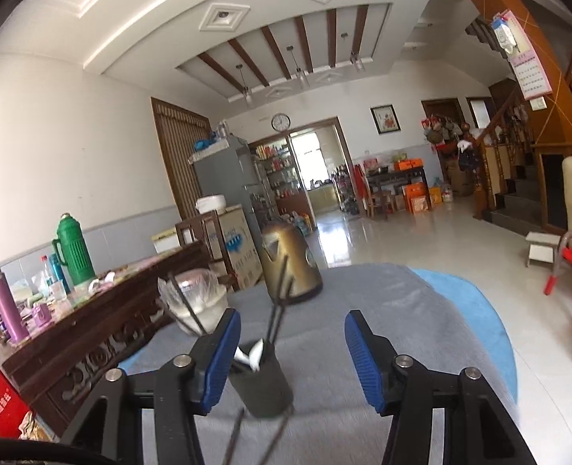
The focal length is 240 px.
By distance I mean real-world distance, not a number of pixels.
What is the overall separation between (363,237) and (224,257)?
193.2 cm

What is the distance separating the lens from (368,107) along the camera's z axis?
3.81 meters

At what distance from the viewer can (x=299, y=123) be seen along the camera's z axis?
4.12m

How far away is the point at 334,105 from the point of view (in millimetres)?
3917

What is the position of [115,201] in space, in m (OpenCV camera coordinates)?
(-1.363, -0.268, 1.600)

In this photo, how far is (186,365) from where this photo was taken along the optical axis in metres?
0.07

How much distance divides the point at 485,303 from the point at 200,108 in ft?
13.39

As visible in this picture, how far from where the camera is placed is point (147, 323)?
0.63 metres

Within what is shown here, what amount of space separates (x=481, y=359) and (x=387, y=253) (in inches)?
85.55

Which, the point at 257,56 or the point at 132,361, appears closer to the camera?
the point at 132,361

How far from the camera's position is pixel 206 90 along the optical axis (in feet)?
9.49

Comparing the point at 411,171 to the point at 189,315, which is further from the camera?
the point at 411,171

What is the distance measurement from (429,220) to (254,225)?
2.27 meters

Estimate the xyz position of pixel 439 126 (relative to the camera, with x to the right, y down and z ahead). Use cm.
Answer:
(280.5, -202.1, 357.0)

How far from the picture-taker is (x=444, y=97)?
3.40 m

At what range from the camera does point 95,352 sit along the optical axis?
1.377 ft

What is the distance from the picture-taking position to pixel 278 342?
0.44 meters

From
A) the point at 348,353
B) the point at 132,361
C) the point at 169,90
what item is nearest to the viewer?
the point at 348,353

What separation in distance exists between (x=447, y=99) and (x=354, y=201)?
9.508 feet

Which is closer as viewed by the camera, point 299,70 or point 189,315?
point 189,315

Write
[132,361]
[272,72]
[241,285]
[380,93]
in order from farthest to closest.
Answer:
[380,93], [272,72], [241,285], [132,361]

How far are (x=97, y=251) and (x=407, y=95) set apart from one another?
494.9 cm

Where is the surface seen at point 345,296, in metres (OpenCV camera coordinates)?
(0.140, 0.149, 0.545)
